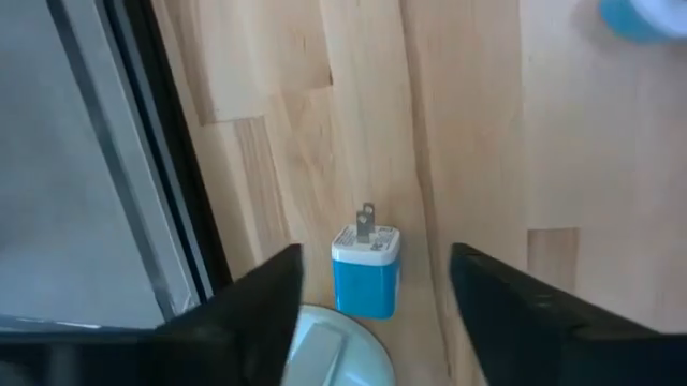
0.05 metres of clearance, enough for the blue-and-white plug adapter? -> yes
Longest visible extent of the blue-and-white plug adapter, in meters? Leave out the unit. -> 0.059
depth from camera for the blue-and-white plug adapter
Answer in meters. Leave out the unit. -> 0.171
